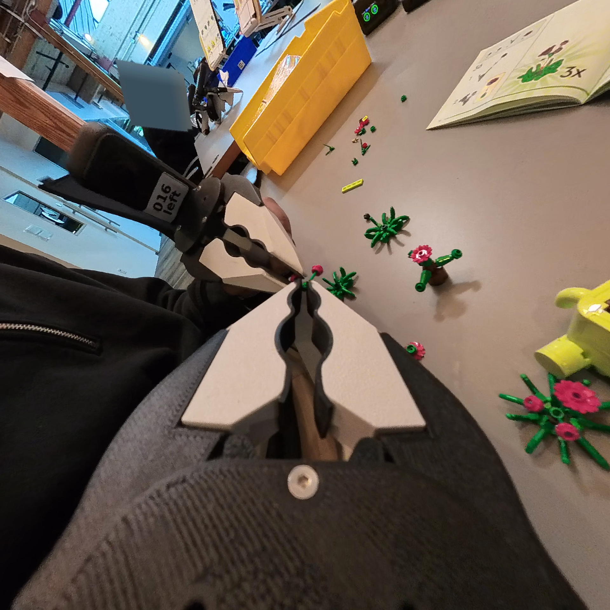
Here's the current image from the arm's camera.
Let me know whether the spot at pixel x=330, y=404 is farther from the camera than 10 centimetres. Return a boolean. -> false
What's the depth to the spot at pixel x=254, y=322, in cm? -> 9.9 centimetres
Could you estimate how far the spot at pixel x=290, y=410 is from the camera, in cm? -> 26.8 centimetres
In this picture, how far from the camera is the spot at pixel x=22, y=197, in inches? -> 143.5 inches
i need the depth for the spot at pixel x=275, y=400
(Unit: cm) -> 7.0 centimetres
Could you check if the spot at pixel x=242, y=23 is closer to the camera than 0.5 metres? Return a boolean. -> false
